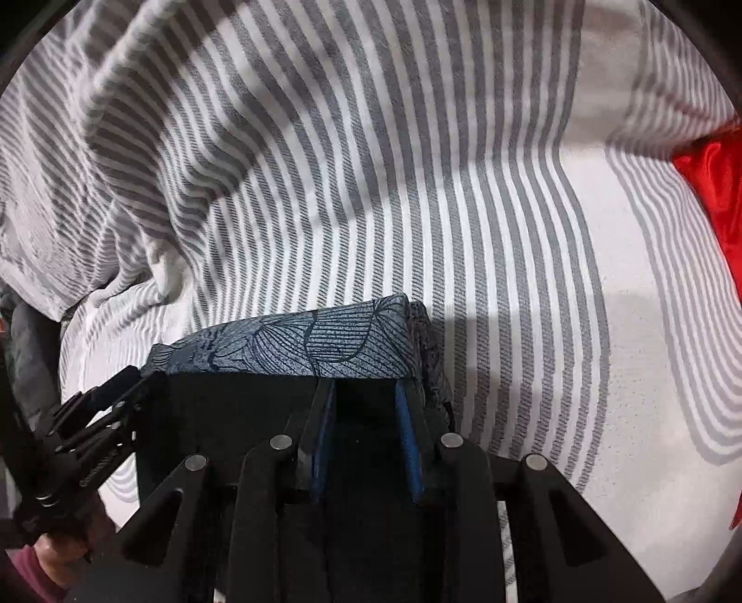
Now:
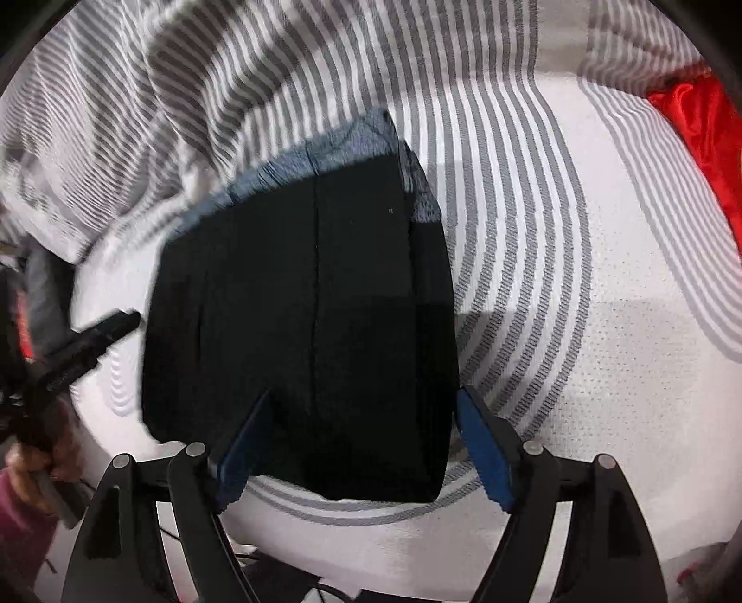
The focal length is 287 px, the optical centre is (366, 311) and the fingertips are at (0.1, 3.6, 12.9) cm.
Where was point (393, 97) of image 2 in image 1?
[389, 192]
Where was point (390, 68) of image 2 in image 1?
[385, 153]
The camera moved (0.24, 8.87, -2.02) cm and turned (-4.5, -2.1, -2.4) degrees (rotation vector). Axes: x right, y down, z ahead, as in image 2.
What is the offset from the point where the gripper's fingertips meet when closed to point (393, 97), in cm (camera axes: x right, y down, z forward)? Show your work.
Match in image 1: (389, 192)
Lens distortion: too large to triangulate
Depth ≈ 19.3 cm
Right of the camera ≈ 2.3 cm
Down from the camera ≈ -18.3 cm
Offset = (right, down, depth) - fingertips = (2.3, -18.3, 19.3) - (0.1, 3.6, 12.9) = (2.2, -21.9, 6.4) cm
Would closing now pinch that exact spot? no
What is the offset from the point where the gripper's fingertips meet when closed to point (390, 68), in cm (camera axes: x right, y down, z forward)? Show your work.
Match in image 1: (385, 153)
Lens distortion: too large to triangulate
Depth ≈ 16.8 cm
Right of the camera ≈ 1.9 cm
Down from the camera ≈ -19.6 cm
Offset = (right, down, depth) - fingertips = (1.9, -19.6, 16.8) - (0.1, 3.6, 12.9) = (1.8, -23.2, 3.9) cm
Would closing now pinch that exact spot? no
